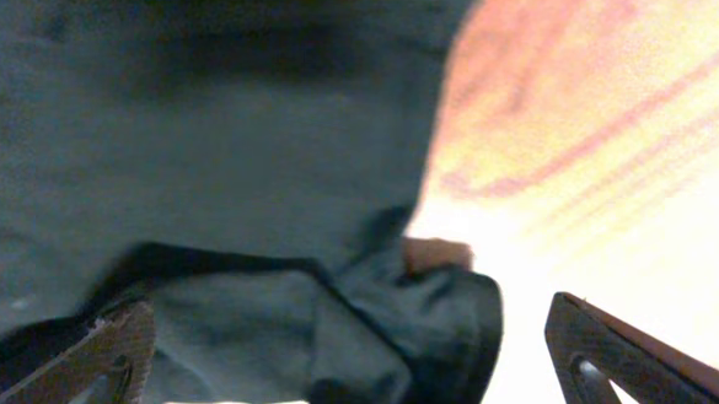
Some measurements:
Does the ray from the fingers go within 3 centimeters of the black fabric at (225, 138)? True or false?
False

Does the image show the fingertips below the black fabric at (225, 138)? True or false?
True

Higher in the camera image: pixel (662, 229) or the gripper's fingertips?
Pixel (662, 229)

